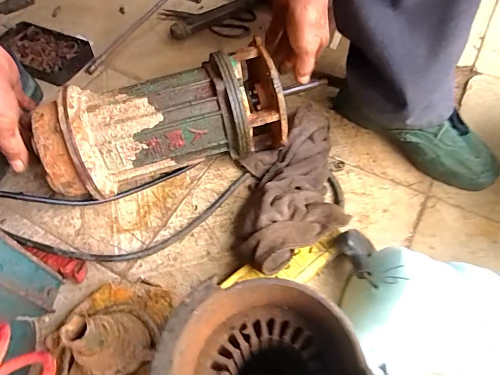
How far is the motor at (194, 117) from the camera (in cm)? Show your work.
Edges: (38, 158), (323, 83)
True size ≈ 38.7 cm
Size in the image = √((323 - 38)² + (158 - 83)²) = 295 px
Focal length ≈ 370 px
Depth = focal length × true size / size in the image = 370 × 38.7 / 295 = 48.5 cm
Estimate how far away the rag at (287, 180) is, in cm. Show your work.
Edges: (313, 105), (266, 274)
True size ≈ 24.0 cm
Size in the image = √((313 - 266)² + (274 - 105)²) = 175 px
Depth = focal length × true size / size in the image = 370 × 24.0 / 175 = 50.7 cm
